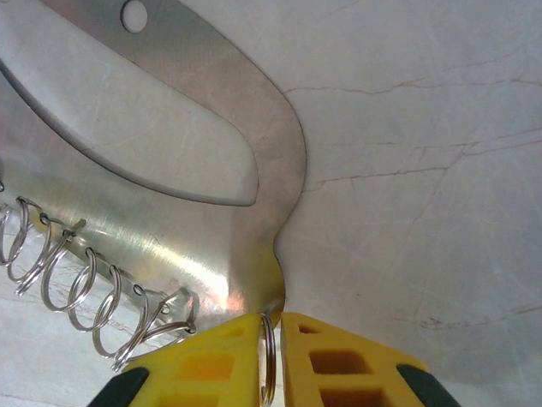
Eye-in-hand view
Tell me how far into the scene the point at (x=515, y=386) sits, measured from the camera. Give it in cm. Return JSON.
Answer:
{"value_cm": 8.4}
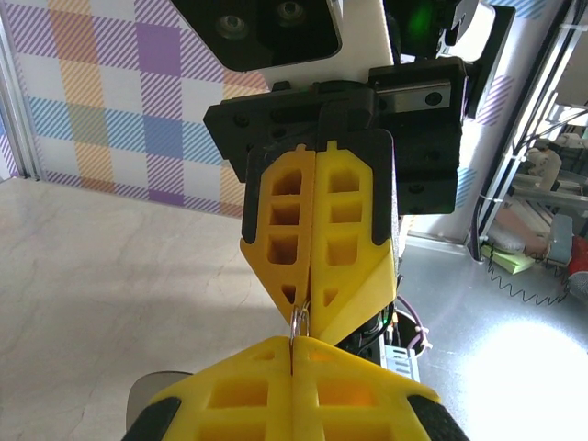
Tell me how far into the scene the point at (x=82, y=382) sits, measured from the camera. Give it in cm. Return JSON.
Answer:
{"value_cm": 40.9}
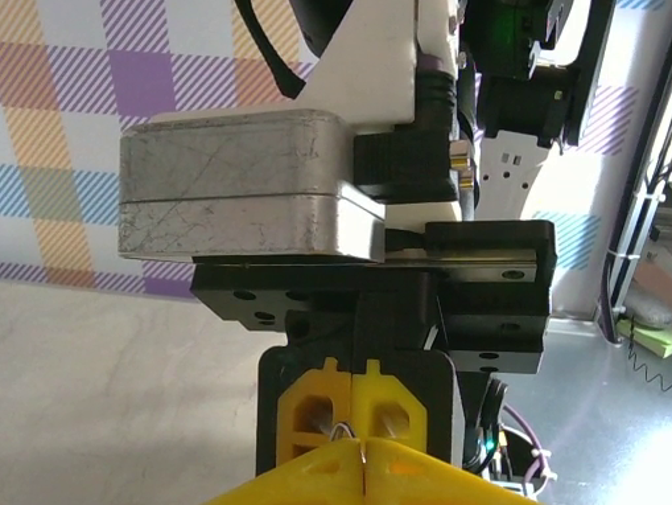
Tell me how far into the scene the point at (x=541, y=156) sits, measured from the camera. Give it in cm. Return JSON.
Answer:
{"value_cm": 43.2}
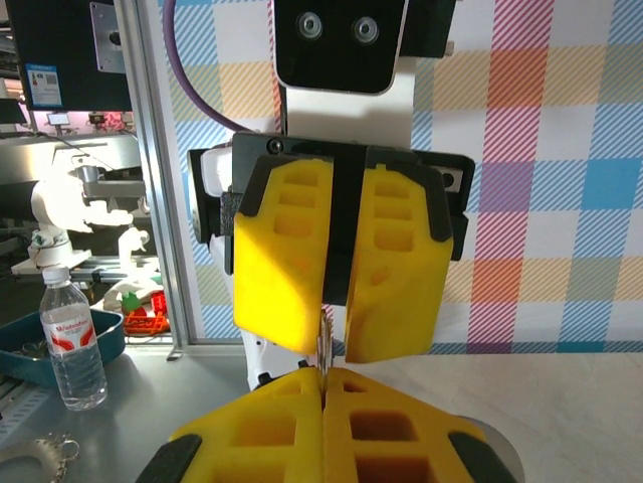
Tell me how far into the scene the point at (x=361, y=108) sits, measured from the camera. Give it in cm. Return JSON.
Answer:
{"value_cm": 19.9}
